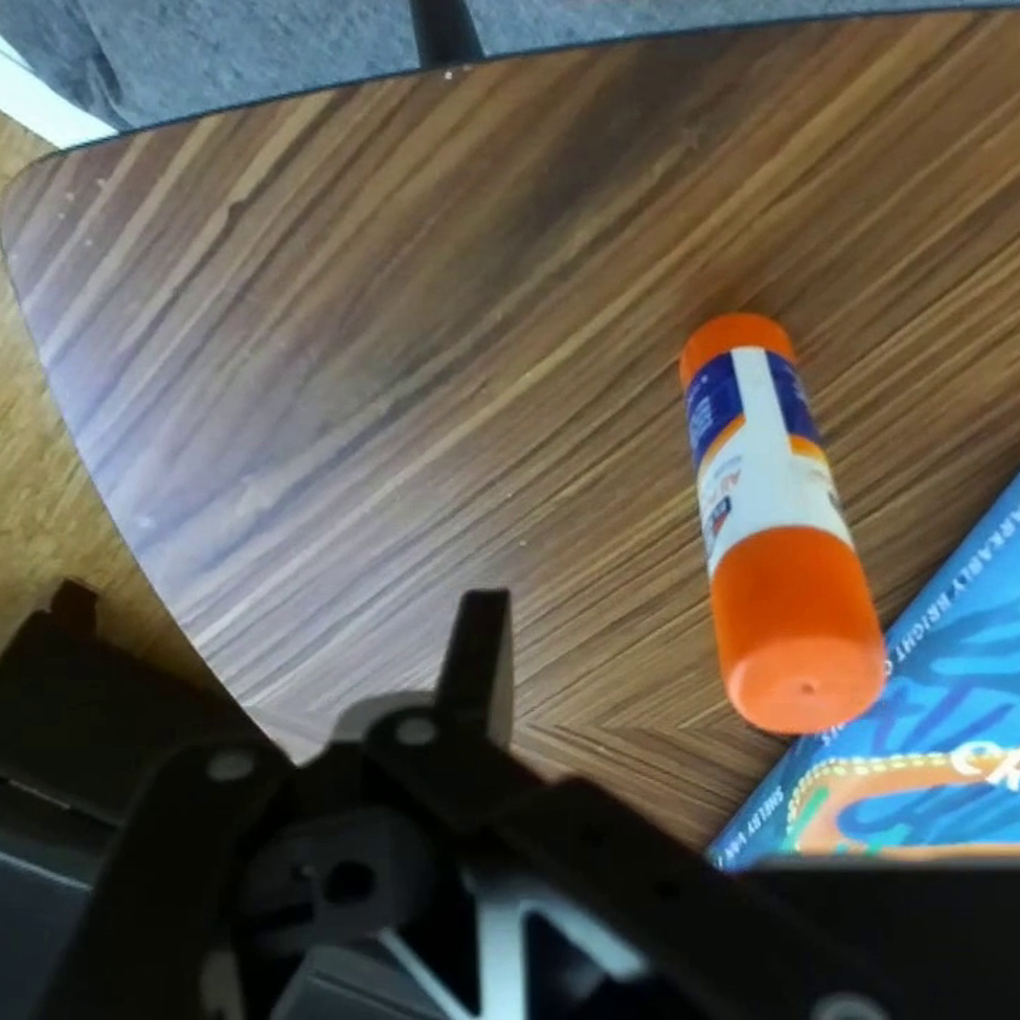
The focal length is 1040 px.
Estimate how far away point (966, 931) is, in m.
0.088
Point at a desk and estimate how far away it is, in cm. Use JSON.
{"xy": [291, 384], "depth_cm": 25.7}
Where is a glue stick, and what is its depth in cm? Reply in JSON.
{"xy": [760, 468], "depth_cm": 19.7}
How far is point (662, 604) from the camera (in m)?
0.306
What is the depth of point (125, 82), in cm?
73.2
